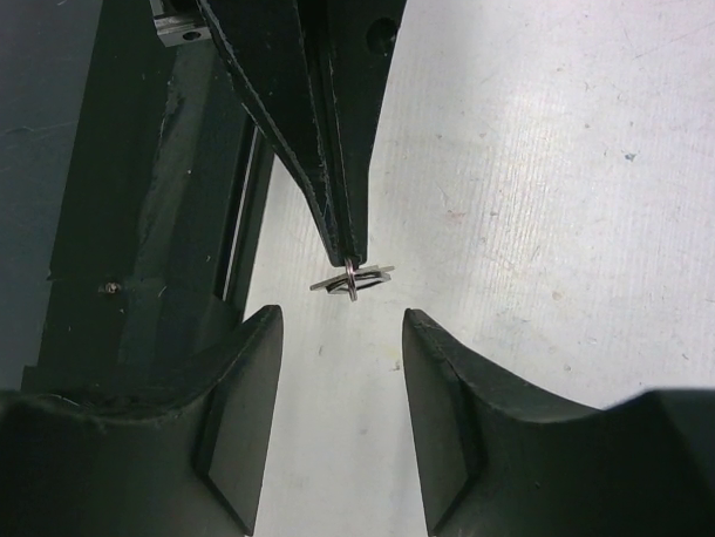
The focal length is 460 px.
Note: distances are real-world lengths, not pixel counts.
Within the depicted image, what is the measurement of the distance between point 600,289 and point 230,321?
0.238 m

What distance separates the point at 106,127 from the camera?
1.099 feet

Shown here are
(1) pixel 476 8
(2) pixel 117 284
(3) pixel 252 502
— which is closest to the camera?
(3) pixel 252 502

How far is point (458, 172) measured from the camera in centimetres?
29.3

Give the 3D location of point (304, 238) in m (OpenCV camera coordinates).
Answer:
(-0.035, -0.020, 0.308)

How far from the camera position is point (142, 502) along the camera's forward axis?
0.056 m

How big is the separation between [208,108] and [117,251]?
0.121m

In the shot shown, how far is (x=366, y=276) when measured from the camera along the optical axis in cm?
16.7

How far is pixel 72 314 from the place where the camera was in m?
0.332

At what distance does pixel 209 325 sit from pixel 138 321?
5.2cm

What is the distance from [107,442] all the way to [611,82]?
32.4 centimetres

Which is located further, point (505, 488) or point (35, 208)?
point (35, 208)

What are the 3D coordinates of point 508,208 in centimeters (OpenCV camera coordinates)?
(9.3, -3.7, 28.6)

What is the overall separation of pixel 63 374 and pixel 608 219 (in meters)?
0.383

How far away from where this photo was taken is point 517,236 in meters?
0.285

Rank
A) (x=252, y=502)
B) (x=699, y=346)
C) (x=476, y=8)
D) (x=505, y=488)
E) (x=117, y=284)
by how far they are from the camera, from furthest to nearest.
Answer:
(x=117, y=284)
(x=476, y=8)
(x=699, y=346)
(x=252, y=502)
(x=505, y=488)

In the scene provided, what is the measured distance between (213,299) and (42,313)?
137 millimetres

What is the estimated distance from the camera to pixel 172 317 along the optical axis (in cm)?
32.1

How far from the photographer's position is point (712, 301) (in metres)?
0.265

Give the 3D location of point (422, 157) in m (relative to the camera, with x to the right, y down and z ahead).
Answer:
(0.042, -0.071, 0.297)

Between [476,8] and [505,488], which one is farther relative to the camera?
[476,8]

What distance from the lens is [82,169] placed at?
337mm

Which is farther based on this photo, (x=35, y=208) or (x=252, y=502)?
(x=35, y=208)
